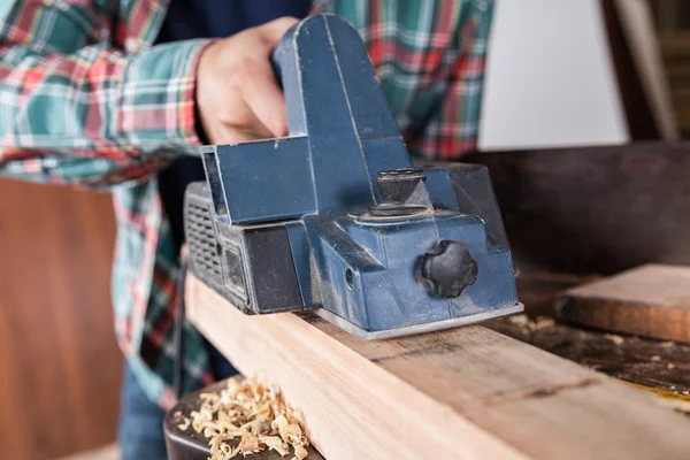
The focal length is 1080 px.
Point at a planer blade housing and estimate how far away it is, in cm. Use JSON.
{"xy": [347, 208], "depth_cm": 66.2}
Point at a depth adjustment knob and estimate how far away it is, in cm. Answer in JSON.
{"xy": [447, 269], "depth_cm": 59.1}
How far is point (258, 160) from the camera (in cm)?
65.2
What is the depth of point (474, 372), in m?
0.56
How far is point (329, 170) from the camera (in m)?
0.67
